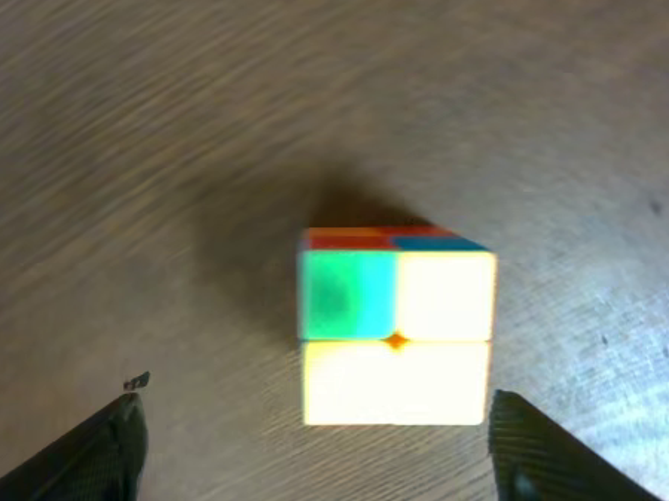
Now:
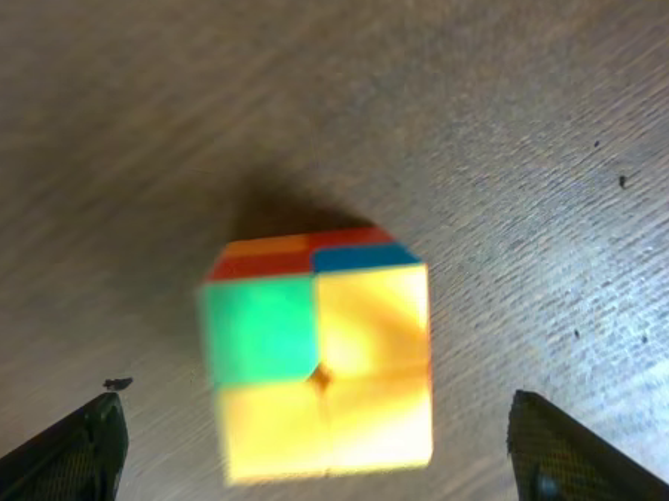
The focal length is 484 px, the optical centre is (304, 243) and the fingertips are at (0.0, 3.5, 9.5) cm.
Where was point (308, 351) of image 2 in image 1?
[388, 316]
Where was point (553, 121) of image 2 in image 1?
[601, 150]
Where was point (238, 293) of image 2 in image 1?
[334, 261]
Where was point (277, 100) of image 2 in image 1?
[361, 109]
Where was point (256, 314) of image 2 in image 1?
[347, 280]
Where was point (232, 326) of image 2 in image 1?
[325, 288]
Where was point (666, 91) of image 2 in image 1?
out of view
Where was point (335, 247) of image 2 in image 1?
[408, 235]
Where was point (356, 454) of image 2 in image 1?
[419, 410]
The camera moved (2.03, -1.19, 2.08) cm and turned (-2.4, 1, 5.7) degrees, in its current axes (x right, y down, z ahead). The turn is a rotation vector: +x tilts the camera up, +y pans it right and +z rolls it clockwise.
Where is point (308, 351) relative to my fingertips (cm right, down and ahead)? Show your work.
Match in image 1: (388, 316)
Lens distortion: small
Corrected for the turn = (388, 316) rotated by (2.4, -1, -5.7) degrees = (385, 287)
Shift in x = 385 − 308 = 77 px
Pixels from centre = 385 − 304 = 81 px
Depth = (focal length × move right − pixels from centre × move ahead) / shift = (484 × 2.03 − 81 × 2.08) / 77 = (982.52 − 168.48) / 77 = 814.04 / 77 = 10.6 cm
Right of the camera = (x − centre x) × depth / focal length = (308 − 304) × 10.6 / 484 = 0.1 cm
Down from the camera = (y − centre y) × depth / focal length = (351 − 243) × 10.6 / 484 = 2.4 cm
From the fingertips = (right, down, depth) − fingertips = (0.1, 2.4, 10.6) − (0.0, 3.5, 9.5) = (0.1, -1.1, 1.1) cm
Between the fingers? maybe
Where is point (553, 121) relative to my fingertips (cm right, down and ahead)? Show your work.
Match in image 1: (601, 150)
Lens distortion: small
Corrected for the turn = (601, 150) rotated by (2.4, -1, -5.7) degrees = (581, 101)
Shift in x = 581 − 553 = 28 px
Pixels from centre = 581 − 304 = 277 px
Depth = (focal length × move right − pixels from centre × move ahead) / shift = (484 × 2.03 − 277 × 2.08) / 28 = (982.52 − 576.16) / 28 = 406.36 / 28 = 14.5 cm
Right of the camera = (x − centre x) × depth / focal length = (553 − 304) × 14.5 / 484 = 7.5 cm
Down from the camera = (y − centre y) × depth / focal length = (121 − 243) × 14.5 / 484 = -3.7 cm
From the fingertips = (right, down, depth) − fingertips = (7.5, -3.7, 14.5) − (0.0, 3.5, 9.5) = (7.5, -7.2, 5.0) cm
Between the fingers? no
